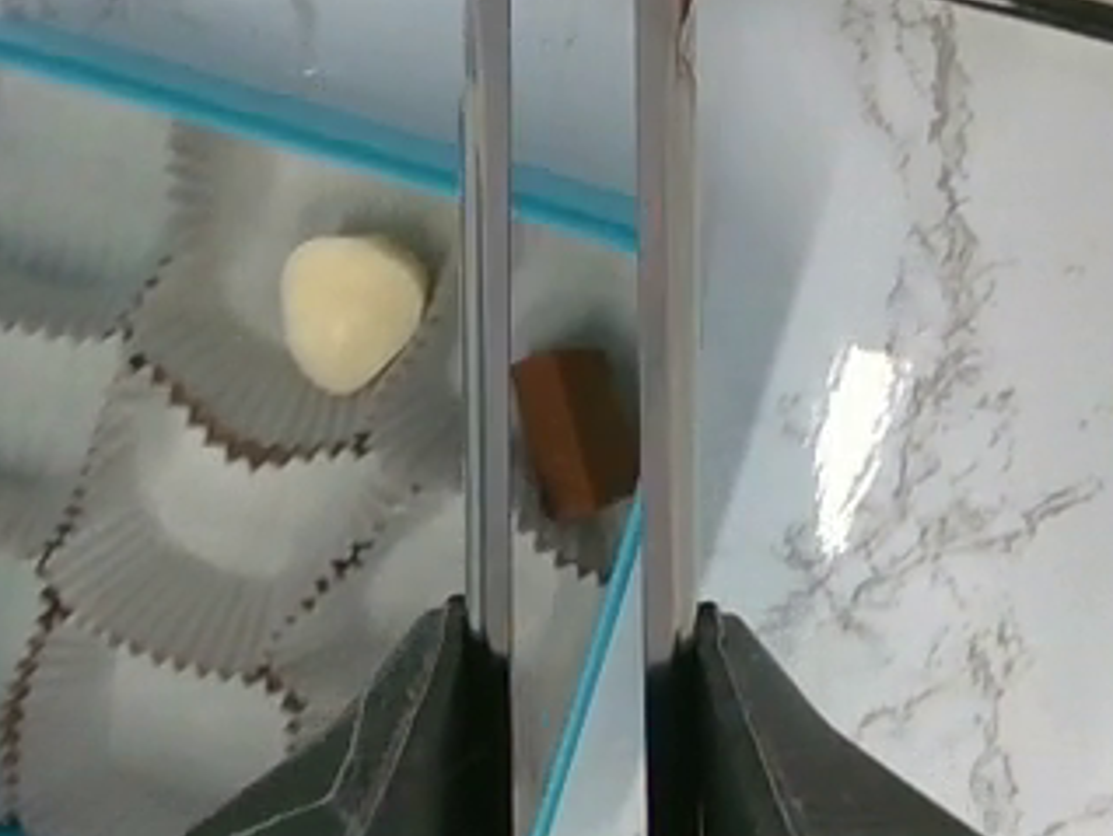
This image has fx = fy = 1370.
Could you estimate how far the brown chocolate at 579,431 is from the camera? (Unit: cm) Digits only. 28.9
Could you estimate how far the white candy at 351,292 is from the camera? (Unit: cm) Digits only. 29.3
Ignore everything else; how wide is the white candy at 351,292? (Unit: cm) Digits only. 3.1
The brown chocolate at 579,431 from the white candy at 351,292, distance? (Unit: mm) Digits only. 57
